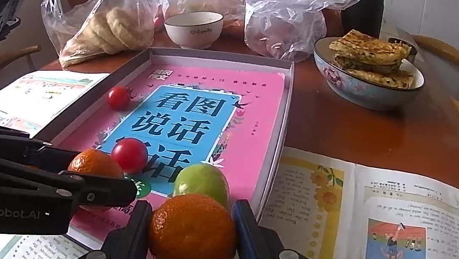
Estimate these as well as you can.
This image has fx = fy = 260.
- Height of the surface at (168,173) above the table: 0 centimeters
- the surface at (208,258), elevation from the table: 7 centimeters
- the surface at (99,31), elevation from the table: 4 centimeters
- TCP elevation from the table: 5 centimeters
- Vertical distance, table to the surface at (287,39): 4 centimeters
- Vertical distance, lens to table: 16 centimeters
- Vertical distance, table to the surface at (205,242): 7 centimeters
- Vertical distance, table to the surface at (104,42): 2 centimeters
